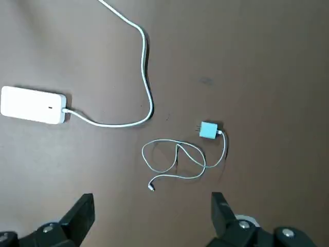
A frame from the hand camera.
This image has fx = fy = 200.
A string stretched from the spot at (96, 77) to the strip at (33, 105) would measure 20.0 cm.
The distance from the spot at (101, 141) to the spot at (253, 102) is 46.2 cm.
Measured in 3D, the distance from the spot at (37, 81) to the charger at (208, 130) is 52.9 cm.
